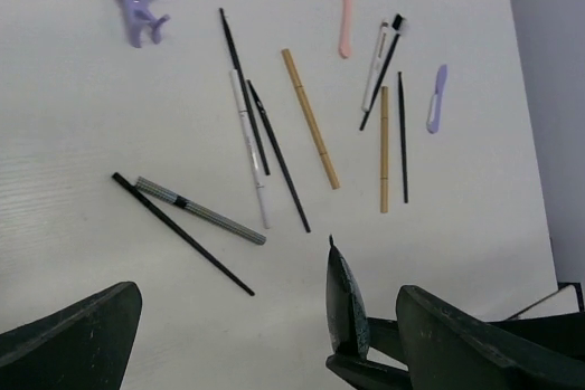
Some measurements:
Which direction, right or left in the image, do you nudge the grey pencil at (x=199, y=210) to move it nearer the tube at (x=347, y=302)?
right

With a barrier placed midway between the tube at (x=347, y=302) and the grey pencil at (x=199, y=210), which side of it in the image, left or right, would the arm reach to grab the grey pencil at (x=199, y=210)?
left

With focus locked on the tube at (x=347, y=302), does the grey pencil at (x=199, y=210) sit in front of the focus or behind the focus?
behind the focus

